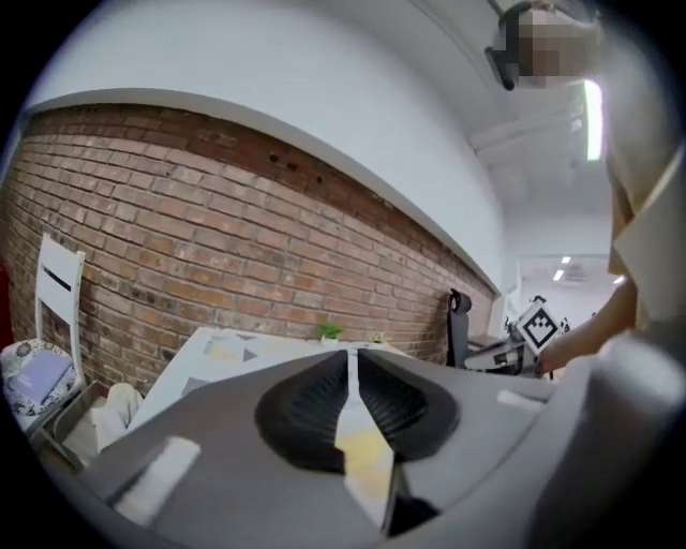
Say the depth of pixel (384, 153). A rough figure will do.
Approximately 574 millimeters
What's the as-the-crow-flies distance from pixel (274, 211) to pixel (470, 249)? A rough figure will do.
Approximately 1311 millimeters
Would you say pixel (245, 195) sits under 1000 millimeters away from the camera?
Yes
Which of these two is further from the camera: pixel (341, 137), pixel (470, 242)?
Pixel (470, 242)
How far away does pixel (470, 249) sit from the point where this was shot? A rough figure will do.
Approximately 1048 millimeters
